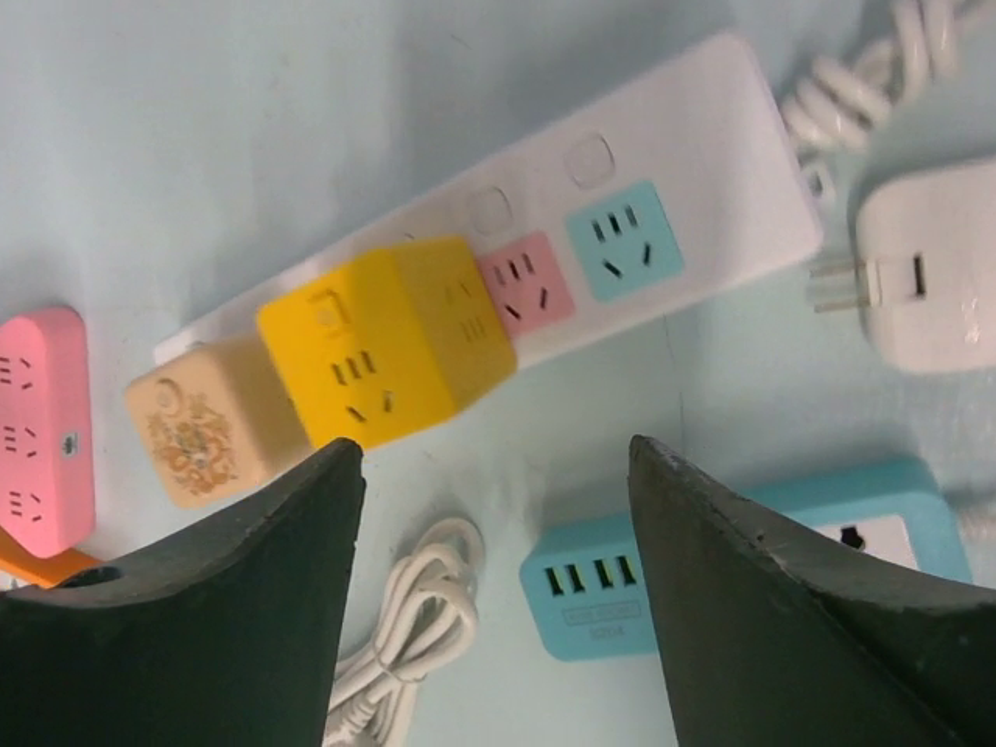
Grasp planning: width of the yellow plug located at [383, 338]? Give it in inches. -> 3.1 inches
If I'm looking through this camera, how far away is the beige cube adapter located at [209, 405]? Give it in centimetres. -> 24.7 centimetres
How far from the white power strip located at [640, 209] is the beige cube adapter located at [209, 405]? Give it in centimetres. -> 17.1 centimetres
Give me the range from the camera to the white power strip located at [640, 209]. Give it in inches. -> 9.1 inches
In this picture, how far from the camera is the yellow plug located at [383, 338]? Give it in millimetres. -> 212 millimetres
